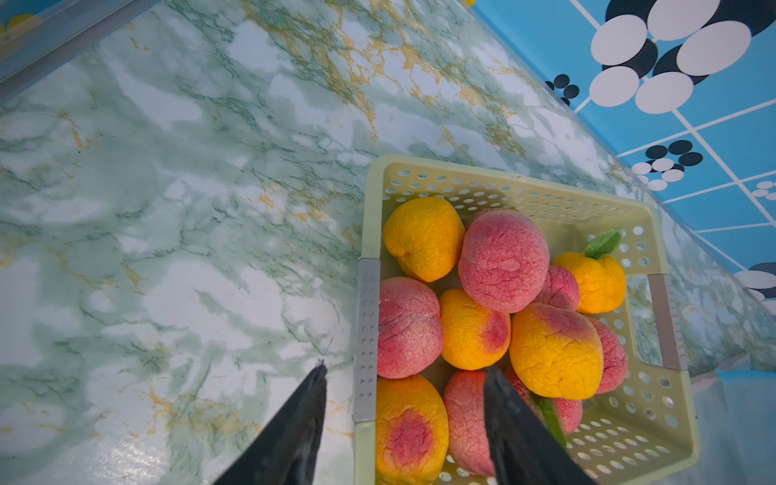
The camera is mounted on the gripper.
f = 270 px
Moving the gripper left: does that take it away from the basket near (504, 176)?
Yes

Advancing 7 cm: do the gripper fingertips pass the basket near (504, 176)?
No

In camera terms, the target is the basket near (504, 176): what left/right, up/down and forward/back move should the peaches near (409, 327) make to get there? In cm, please.
7.7 to the right, 10.4 up, 2.8 forward

